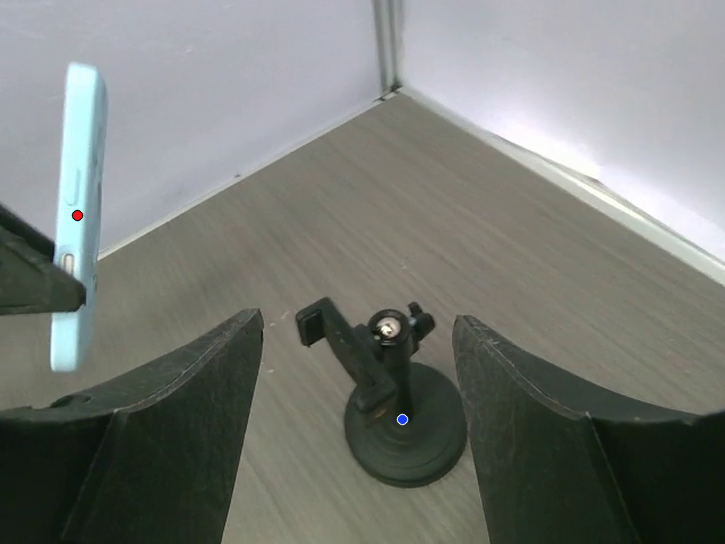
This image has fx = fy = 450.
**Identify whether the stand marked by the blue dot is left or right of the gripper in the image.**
right

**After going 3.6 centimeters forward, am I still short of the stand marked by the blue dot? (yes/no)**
yes

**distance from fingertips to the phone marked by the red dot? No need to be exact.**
15 centimeters

